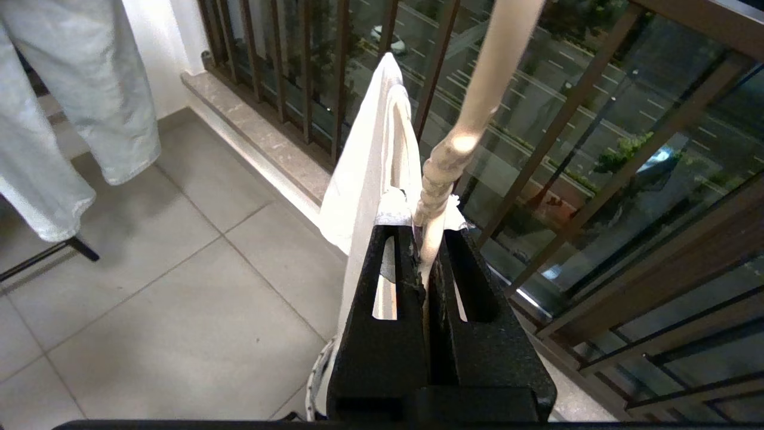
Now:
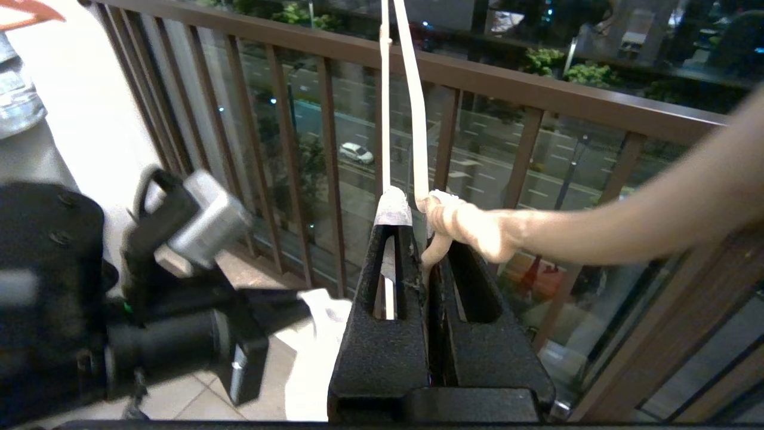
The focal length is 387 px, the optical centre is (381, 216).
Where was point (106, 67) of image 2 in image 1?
out of view
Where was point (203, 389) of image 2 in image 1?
[217, 236]
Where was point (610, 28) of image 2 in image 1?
out of view
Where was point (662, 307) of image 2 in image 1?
[679, 242]
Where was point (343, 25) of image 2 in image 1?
out of view
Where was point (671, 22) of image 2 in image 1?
out of view
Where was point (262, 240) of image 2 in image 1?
[294, 108]
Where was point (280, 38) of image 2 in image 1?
out of view
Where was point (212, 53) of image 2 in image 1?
out of view
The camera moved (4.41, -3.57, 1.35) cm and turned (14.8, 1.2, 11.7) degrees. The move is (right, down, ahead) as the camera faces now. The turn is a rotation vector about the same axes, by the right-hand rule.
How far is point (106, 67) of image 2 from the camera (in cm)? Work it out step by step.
In image 1: out of view, so can't triangulate
Depth by eye ≈ 115.8 cm
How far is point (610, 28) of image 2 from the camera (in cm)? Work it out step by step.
In image 1: out of view, so can't triangulate
Depth by eye ≈ 46.1 cm
